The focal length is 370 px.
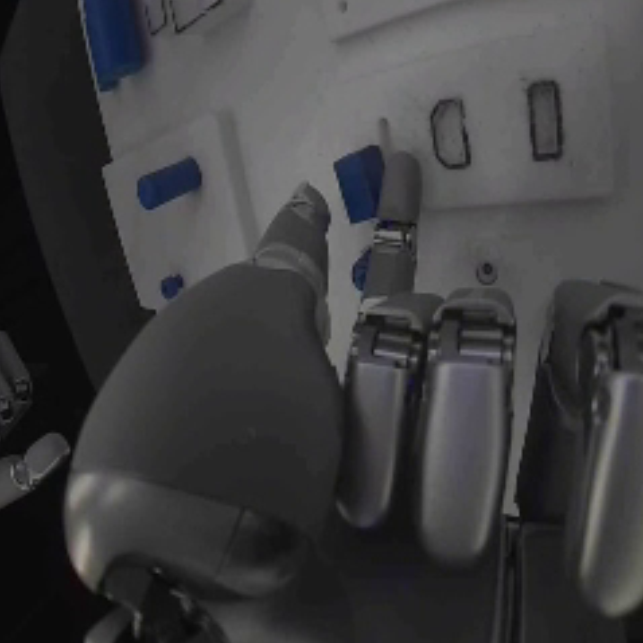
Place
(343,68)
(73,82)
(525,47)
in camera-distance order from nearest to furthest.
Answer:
1. (525,47)
2. (343,68)
3. (73,82)

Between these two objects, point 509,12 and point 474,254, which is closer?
point 509,12

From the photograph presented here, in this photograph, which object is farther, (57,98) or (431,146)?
(57,98)

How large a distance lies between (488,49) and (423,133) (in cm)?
3.7

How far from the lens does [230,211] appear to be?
0.644ft

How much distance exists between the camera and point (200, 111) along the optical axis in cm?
19.0

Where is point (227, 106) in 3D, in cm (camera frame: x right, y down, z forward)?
(-5.2, -9.3, 18.0)

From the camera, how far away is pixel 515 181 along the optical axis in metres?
0.123

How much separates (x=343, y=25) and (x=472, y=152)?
0.067 meters

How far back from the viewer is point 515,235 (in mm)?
139

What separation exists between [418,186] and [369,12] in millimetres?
59

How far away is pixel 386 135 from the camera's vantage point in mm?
141

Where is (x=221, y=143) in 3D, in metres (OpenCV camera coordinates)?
(-0.053, -0.075, 0.180)

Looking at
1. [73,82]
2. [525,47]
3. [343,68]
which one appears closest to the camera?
[525,47]

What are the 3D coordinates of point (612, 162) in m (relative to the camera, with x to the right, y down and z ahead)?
(0.104, -0.041, 0.101)

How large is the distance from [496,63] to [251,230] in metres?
0.144

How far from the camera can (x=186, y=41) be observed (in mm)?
175

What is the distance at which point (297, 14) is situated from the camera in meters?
0.141

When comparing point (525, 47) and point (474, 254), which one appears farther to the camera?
point (474, 254)

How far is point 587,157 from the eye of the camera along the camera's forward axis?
0.105 m

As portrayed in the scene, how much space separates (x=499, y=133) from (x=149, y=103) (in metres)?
0.211

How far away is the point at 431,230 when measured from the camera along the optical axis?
6.16 inches

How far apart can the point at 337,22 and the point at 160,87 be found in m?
0.132
